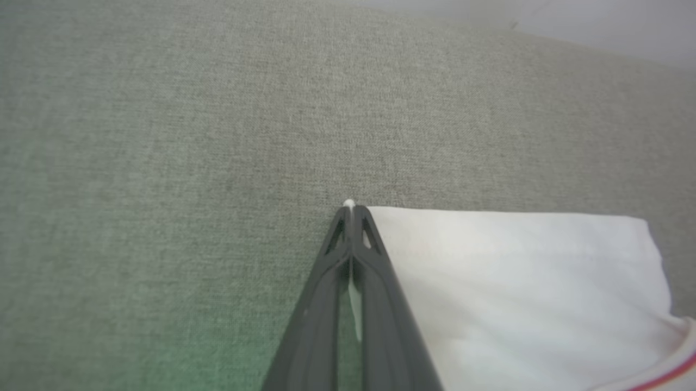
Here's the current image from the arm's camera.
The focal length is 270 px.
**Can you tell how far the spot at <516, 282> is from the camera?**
10.3 cm

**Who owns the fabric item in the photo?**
The photo cannot show its owner.

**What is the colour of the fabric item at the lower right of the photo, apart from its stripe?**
The fabric item is white.

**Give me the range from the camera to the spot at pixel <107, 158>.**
9.1 cm

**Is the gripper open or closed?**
The gripper is closed, with its fingertips together.

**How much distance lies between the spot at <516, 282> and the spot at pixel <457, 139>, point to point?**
6.5 cm

